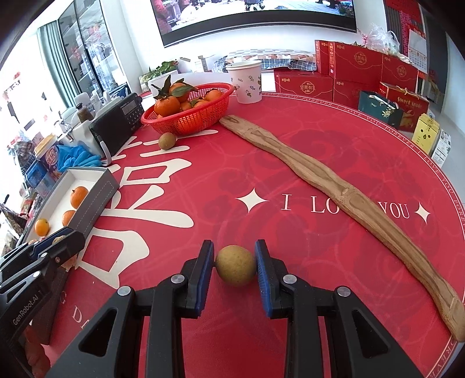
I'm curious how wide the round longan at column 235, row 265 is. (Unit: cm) Around 2.7 cm.
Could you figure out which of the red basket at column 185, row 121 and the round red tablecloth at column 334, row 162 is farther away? The red basket.
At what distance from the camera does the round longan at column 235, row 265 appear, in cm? Around 10.1 cm.
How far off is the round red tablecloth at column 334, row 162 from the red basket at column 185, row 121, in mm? Around 206 mm.
